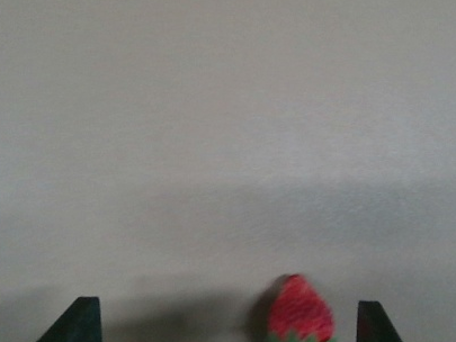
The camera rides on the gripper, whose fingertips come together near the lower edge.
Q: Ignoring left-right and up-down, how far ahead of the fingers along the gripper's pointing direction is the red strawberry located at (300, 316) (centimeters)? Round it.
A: 3 centimeters.
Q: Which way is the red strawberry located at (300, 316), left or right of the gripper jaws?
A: Right.
